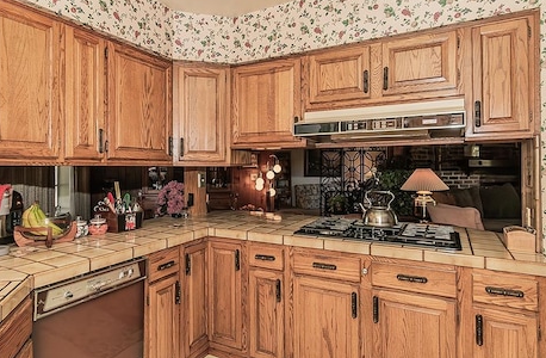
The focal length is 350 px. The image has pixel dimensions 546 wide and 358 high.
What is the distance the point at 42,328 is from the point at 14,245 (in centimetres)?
64

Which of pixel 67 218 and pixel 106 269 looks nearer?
pixel 106 269

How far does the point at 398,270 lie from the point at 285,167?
5369 millimetres

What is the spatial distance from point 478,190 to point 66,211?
504 cm

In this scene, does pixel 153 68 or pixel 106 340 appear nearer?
pixel 106 340

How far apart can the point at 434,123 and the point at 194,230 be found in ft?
5.26

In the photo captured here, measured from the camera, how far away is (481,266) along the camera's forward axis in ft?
6.02

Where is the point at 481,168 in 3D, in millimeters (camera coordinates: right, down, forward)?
(2906, -148, 5204)

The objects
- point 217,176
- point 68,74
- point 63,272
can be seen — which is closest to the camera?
point 63,272

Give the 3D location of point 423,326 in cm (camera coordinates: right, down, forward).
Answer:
(79, 78, 196)

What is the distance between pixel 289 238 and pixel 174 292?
81 cm

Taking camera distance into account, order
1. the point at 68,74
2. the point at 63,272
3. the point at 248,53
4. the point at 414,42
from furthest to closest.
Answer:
the point at 248,53 > the point at 414,42 > the point at 68,74 > the point at 63,272

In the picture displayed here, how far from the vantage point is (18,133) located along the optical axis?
5.30ft

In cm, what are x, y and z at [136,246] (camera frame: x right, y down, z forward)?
(-76, 37, 189)

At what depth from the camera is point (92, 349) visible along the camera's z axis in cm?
164

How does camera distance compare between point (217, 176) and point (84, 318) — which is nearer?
point (84, 318)

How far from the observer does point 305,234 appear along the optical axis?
230 centimetres

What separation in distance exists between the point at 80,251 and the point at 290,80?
1774 mm

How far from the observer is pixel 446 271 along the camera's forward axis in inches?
75.1

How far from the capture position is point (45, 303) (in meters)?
1.42

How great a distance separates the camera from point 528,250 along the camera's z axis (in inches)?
75.9

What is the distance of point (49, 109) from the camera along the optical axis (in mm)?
1753

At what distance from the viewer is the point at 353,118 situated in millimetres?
2268
